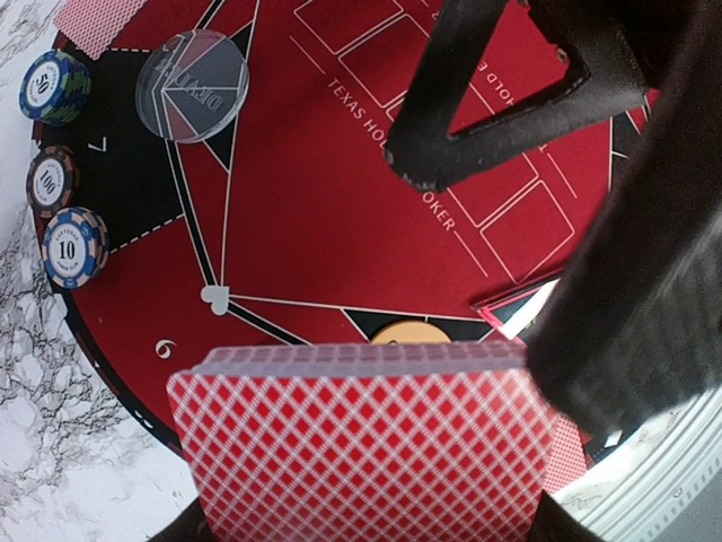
Distance of the surface at <414, 456> from the lens?

About 0.05 metres.

i need the depth for the surface at <663, 442>

About 0.22 metres.

Can you tell how far the surface at <142, 334> is from the camera?

About 0.18 metres.

Quick one: depth of the surface at <340, 291>?

About 0.18 metres.

